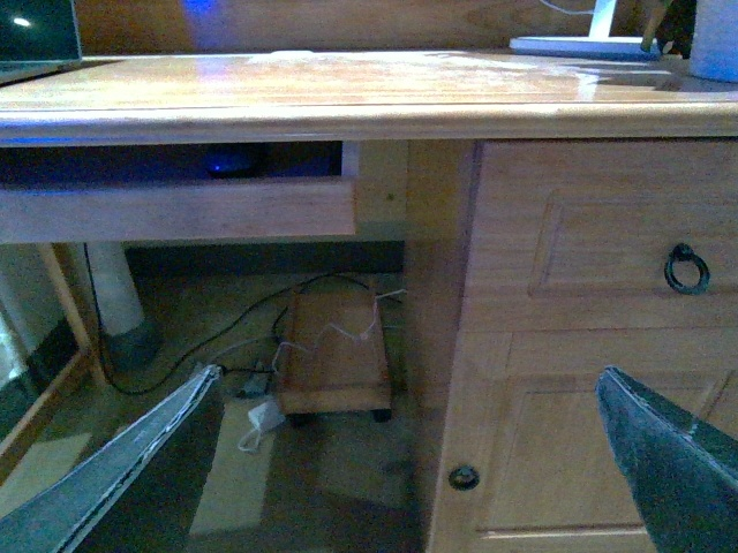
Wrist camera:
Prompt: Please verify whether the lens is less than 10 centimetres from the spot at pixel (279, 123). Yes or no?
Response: no

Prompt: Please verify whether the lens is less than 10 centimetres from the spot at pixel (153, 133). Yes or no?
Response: no

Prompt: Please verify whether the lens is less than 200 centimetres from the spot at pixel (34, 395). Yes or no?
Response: yes

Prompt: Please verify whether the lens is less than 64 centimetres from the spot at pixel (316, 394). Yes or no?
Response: no

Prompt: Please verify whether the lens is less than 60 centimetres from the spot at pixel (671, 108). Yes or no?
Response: yes

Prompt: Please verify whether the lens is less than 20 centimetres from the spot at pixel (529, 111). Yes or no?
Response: no

